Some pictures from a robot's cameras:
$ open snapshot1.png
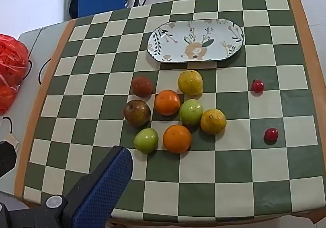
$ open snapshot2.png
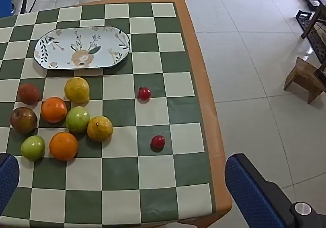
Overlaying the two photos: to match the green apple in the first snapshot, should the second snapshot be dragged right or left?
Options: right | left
right

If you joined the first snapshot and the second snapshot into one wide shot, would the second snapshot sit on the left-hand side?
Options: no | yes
no

